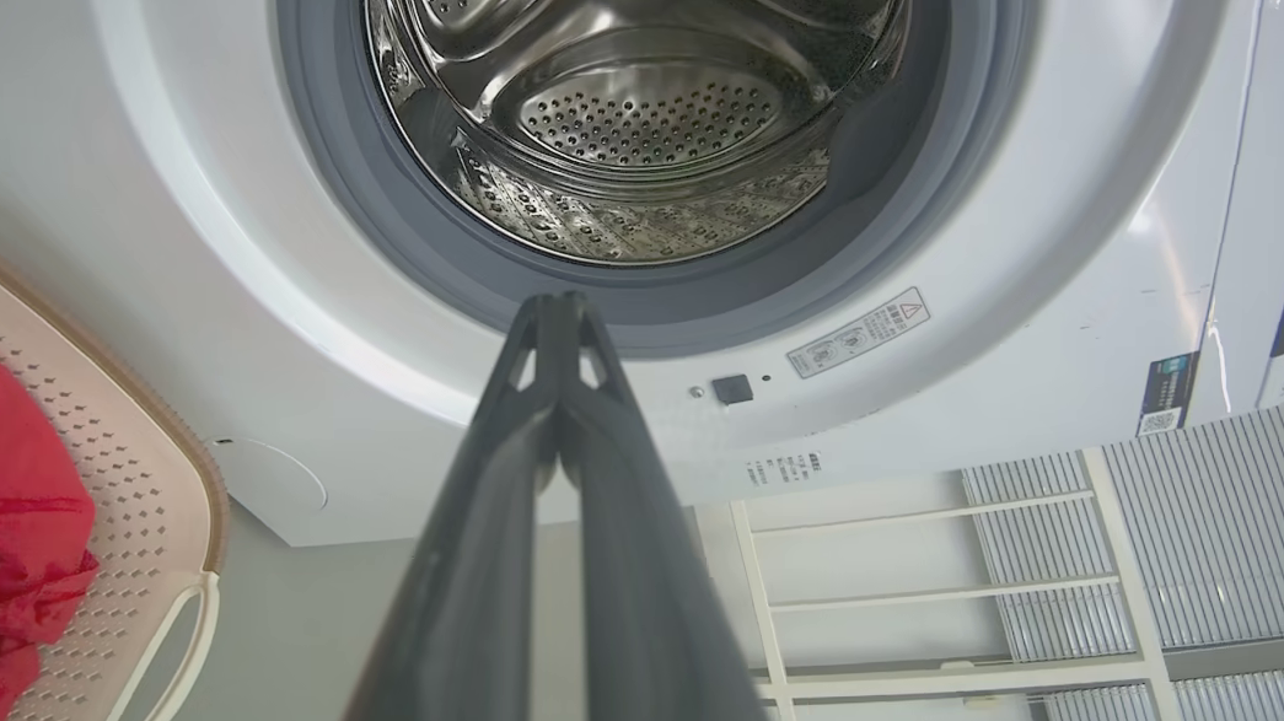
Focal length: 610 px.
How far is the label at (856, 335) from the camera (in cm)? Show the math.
Actual size: about 8.0 cm
Edge pixels: (796, 368), (923, 301)
Apparent size = sqrt((923 - 796)^2 + (368 - 301)^2) = 144 px
Distance from the camera = focal length * actual size / apparent size = 610 * 8.0 / 144 = 33.9 cm
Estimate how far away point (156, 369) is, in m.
0.426
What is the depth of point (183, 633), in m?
0.375
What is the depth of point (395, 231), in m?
0.349
